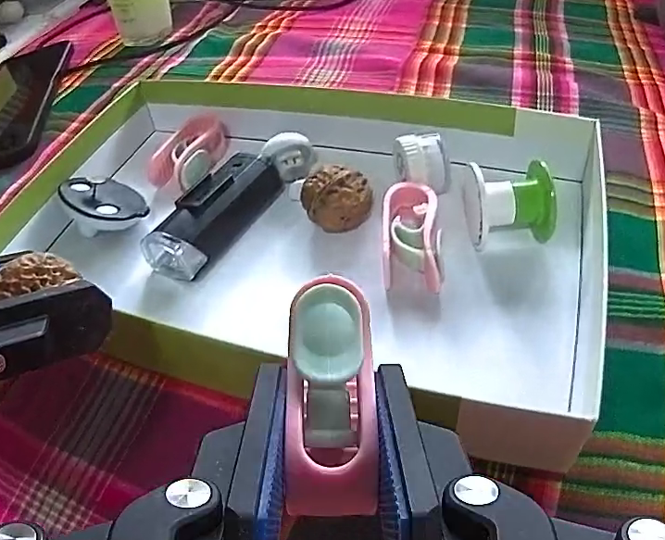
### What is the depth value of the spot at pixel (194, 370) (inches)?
7.4 in

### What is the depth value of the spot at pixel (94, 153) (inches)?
10.7 in

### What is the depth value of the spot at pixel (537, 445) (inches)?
5.9 in

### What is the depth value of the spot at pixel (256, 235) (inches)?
9.8 in

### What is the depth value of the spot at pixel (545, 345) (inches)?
7.6 in

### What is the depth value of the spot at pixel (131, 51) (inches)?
16.5 in

